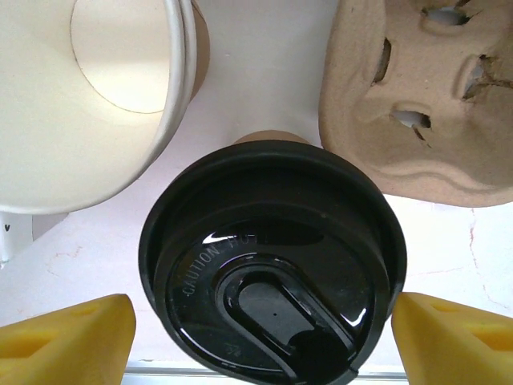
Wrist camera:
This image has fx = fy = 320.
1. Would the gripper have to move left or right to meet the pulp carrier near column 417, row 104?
right
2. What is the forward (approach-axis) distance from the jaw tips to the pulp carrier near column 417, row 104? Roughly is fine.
approximately 0.09 metres
